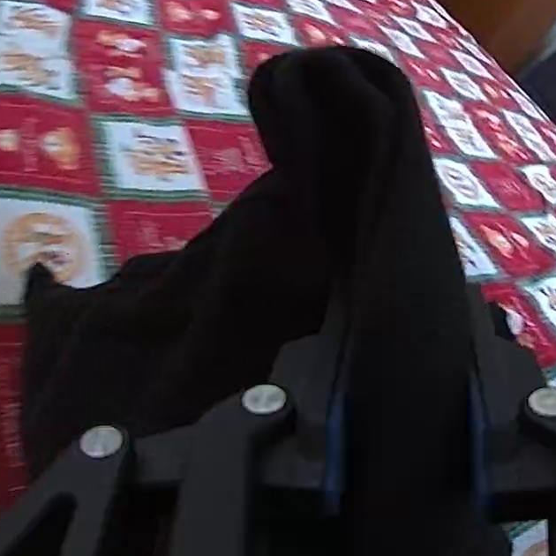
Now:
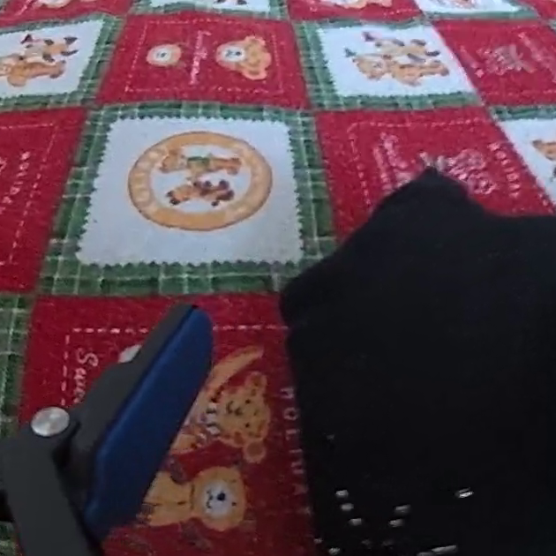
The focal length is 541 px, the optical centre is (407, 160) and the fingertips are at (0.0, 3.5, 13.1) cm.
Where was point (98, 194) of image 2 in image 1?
out of view
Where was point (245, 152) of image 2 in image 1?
[68, 230]
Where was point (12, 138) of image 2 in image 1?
out of view
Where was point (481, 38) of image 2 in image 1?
[215, 139]
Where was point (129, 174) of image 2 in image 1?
[2, 242]
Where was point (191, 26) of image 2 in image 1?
[21, 112]
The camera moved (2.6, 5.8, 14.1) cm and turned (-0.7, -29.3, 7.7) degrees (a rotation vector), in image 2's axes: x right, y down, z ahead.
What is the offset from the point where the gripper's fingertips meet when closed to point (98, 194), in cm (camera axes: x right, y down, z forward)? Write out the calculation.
Same point in image 1: out of view, so can't triangulate
Depth by eye ≈ 16.5 cm
Right of the camera ≈ -10.7 cm
Down from the camera ≈ 1.2 cm
From the fingertips = (right, down, depth) − fingertips = (-10.7, 1.2, 16.5) − (0.0, 3.5, 13.1) = (-10.7, -2.3, 3.4) cm
Between the fingers? no
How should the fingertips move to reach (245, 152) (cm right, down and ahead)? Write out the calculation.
Same point in image 1: (68, 230)
Lens distortion: too large to triangulate
Depth by eye ≈ 20.0 cm
Right of the camera ≈ -6.2 cm
Down from the camera ≈ -0.3 cm
From the fingertips = (right, down, depth) − fingertips = (-6.2, -0.3, 20.0) − (0.0, 3.5, 13.1) = (-6.2, -3.8, 6.9) cm
Between the fingers? no
